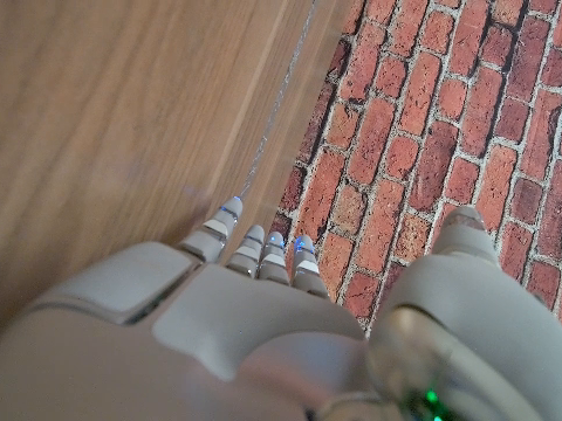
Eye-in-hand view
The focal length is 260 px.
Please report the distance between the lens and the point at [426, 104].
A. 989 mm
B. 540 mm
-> B
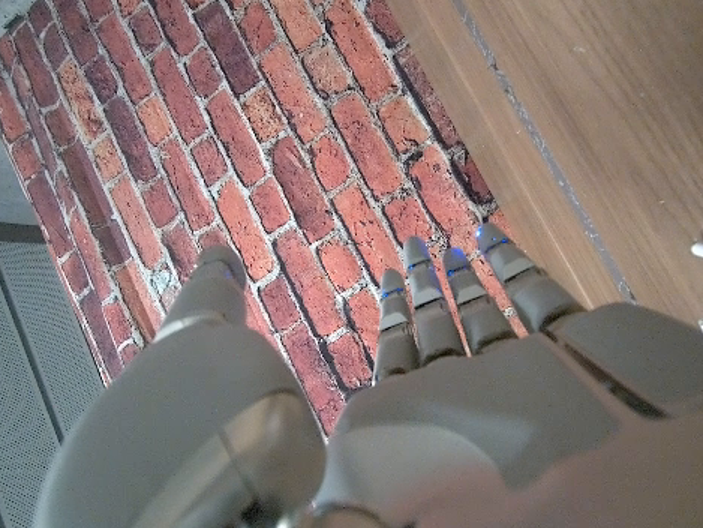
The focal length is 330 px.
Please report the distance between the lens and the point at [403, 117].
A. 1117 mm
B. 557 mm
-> B
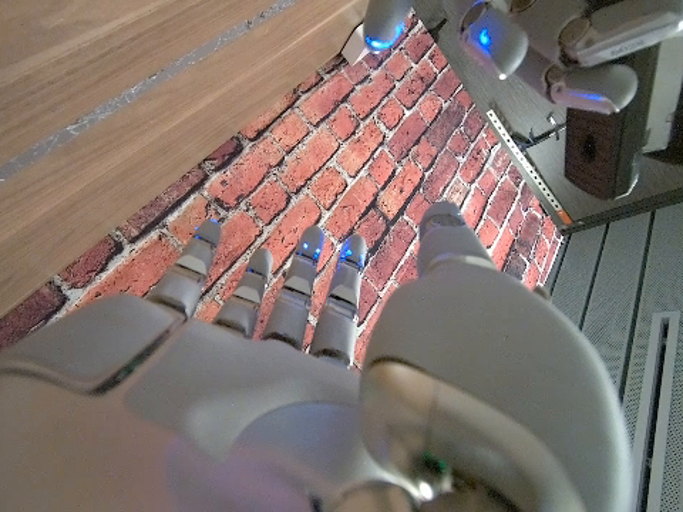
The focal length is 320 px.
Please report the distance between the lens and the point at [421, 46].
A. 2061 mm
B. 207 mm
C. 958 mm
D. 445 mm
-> C
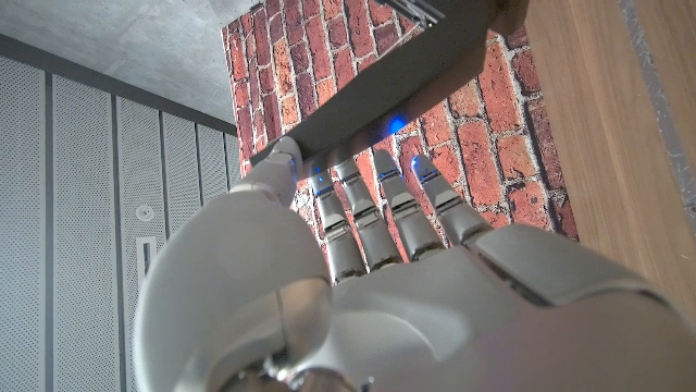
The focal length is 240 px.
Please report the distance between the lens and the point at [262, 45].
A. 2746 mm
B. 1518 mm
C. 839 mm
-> C
